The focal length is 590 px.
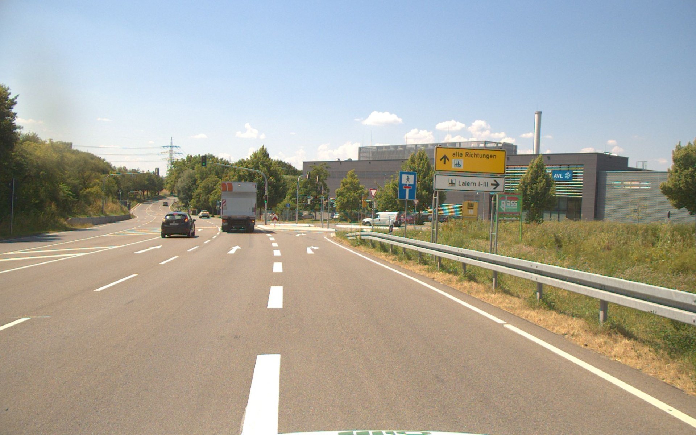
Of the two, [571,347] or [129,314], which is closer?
[571,347]

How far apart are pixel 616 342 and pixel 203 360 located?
480 cm

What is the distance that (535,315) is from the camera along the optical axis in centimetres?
892

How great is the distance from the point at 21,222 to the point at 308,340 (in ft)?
136

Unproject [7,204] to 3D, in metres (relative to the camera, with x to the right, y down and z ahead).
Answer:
(-25.42, -0.65, 43.03)

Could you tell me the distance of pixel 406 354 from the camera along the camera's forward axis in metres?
6.52

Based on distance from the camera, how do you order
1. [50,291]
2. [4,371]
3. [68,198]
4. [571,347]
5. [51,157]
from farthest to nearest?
[68,198], [51,157], [50,291], [571,347], [4,371]

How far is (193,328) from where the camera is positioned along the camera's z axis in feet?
25.9

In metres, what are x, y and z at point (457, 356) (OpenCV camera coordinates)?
(1.14, 1.49, 6.41)

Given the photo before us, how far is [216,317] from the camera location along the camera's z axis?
875 centimetres

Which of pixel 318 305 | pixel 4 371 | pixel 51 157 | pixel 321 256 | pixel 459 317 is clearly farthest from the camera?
pixel 51 157

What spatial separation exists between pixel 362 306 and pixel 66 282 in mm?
7349

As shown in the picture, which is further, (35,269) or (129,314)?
(35,269)

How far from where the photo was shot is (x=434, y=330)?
782cm

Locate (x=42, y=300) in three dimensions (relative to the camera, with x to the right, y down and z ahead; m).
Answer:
(-5.43, 1.44, 10.20)

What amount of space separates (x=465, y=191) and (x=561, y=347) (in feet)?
37.1

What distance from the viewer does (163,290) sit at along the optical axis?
11.5m

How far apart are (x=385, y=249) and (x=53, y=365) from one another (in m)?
18.0

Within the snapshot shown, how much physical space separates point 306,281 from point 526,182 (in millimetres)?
62962

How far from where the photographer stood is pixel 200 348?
669cm

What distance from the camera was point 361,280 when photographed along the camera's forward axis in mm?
13558

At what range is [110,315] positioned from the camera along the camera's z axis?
8838mm
